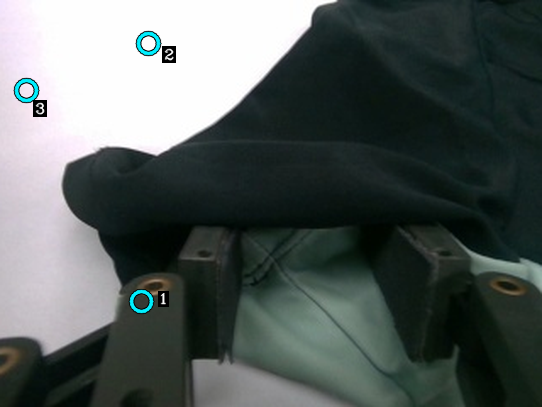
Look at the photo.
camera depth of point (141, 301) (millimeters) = 62
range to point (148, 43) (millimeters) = 164
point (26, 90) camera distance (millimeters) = 151
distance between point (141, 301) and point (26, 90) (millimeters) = 136
